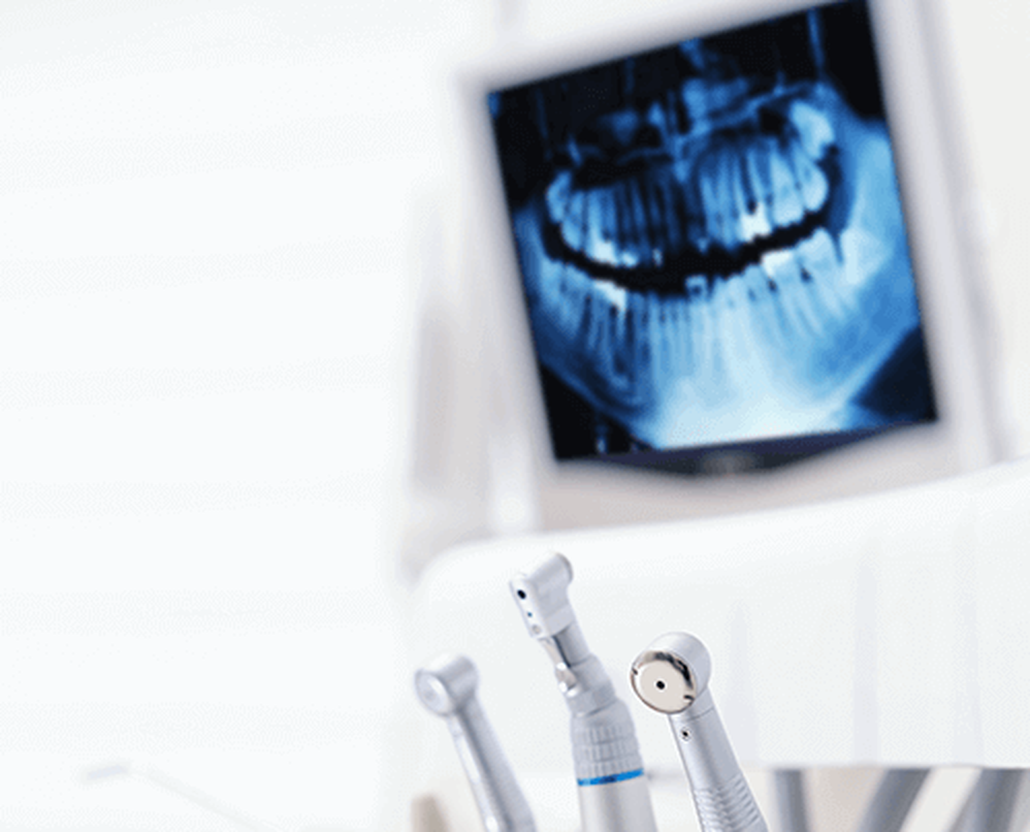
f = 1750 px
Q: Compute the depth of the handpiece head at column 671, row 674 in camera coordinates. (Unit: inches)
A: The distance from the camera to the handpiece head at column 671, row 674 is 10.9 in.
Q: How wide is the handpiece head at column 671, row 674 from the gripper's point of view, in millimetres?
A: Width-wise, the handpiece head at column 671, row 674 comes in at 13 mm.
